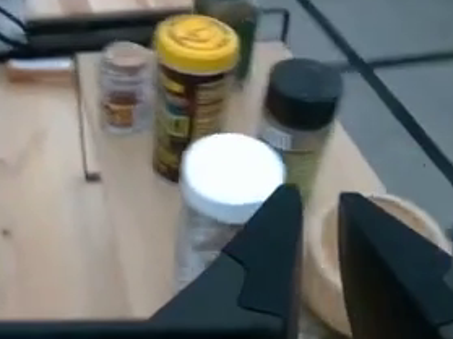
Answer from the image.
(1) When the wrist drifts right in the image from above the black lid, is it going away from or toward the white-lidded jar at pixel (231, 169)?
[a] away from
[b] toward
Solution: a
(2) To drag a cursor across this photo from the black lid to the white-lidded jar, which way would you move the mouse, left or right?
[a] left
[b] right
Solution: a
